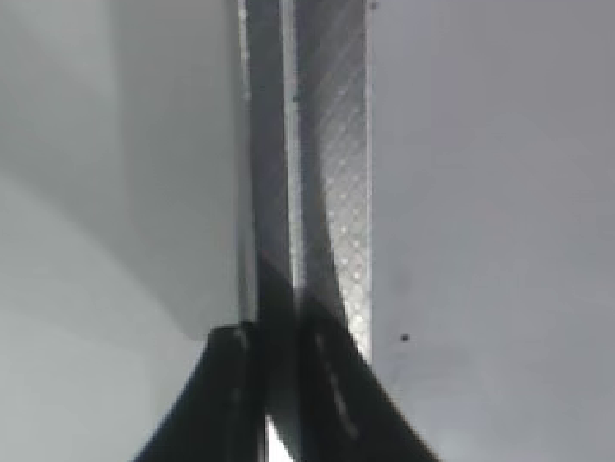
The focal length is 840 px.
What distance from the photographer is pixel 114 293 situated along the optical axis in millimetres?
139

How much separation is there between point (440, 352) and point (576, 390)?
3.0cm

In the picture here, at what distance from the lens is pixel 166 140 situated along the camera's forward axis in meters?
0.128

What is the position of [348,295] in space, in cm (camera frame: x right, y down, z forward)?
(0.6, 1.0, 13.0)

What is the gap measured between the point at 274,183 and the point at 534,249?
50 mm

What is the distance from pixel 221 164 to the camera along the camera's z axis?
13.1cm

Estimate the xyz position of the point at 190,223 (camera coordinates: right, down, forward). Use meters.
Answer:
(-0.019, -0.001, 0.135)

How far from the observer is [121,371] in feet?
0.477

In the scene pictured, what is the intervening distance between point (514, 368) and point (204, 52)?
0.081 meters

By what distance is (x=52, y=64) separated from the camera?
0.395ft

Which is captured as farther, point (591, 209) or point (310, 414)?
point (591, 209)

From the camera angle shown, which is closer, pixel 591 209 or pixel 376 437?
pixel 376 437

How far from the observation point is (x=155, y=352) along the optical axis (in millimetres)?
144

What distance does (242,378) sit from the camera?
0.101 meters

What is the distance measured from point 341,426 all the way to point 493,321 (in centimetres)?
6.9

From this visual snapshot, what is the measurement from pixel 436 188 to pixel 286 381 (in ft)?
0.133

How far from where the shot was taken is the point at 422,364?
15.2 centimetres

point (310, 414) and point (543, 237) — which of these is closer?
point (310, 414)

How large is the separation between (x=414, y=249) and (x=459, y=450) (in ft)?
0.141

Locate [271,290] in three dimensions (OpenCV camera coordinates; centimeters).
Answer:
(-0.5, 0.8, 12.2)

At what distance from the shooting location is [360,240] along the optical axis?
134mm
